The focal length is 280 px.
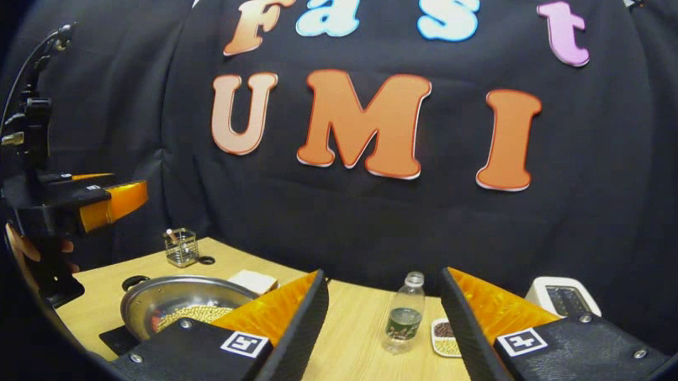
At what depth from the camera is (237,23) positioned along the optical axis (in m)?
0.698

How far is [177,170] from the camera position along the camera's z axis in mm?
859

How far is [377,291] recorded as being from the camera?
0.680m

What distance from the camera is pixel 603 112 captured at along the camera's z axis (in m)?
0.457

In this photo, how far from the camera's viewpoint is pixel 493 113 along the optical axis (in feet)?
1.927

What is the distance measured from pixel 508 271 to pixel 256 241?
0.803m

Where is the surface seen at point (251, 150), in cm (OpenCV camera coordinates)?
(-27.1, -13.1, 78.6)

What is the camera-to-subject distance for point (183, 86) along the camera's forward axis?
2.677ft

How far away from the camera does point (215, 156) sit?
0.851 m

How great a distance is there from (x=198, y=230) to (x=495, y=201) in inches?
39.74

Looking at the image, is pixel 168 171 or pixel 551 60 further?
pixel 168 171

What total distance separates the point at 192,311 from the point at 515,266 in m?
0.822

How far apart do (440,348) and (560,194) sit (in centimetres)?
56.1

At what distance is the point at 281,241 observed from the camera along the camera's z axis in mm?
845

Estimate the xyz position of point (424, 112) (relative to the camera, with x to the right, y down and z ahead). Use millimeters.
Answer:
(218, -227, 641)

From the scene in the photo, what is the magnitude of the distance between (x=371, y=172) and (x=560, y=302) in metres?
0.578

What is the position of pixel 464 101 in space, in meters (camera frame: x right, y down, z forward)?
(0.321, -0.257, 0.602)

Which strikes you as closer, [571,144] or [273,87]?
[571,144]

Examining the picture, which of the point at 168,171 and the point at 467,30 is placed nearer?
the point at 467,30

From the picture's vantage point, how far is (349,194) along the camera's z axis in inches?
29.42

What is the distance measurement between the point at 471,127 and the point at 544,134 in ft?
0.704
